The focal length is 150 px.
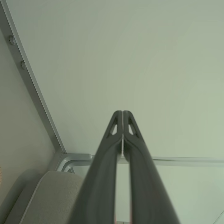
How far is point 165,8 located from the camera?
1.463 ft

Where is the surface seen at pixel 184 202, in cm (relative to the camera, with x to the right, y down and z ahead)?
(52.5, 65.2, 106.9)

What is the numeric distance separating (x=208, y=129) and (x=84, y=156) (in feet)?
2.271

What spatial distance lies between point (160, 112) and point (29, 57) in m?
0.598

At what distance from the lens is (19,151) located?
0.665m

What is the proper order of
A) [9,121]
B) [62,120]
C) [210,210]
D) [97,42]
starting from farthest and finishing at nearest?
1. [210,210]
2. [62,120]
3. [9,121]
4. [97,42]

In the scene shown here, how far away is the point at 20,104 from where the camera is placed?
670mm

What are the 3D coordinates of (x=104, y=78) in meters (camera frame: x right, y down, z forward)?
(-0.030, -0.138, 0.618)

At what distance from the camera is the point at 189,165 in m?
0.842

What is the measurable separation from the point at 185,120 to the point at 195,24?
39.8cm

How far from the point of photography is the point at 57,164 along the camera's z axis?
3.089 ft

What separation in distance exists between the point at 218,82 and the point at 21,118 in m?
0.828

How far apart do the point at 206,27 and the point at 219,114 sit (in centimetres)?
36.8

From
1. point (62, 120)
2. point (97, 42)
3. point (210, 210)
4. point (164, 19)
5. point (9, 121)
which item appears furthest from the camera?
point (210, 210)

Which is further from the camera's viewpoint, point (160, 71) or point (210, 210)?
point (210, 210)

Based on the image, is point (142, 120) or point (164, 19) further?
point (142, 120)

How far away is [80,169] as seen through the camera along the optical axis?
1.004 meters

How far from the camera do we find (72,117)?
2.508 ft

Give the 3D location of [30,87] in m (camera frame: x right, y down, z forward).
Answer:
(-0.393, -0.121, 0.739)

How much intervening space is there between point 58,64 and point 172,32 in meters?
0.441

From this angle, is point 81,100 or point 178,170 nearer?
point 81,100

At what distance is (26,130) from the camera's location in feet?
2.322

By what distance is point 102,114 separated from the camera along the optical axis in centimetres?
72.9
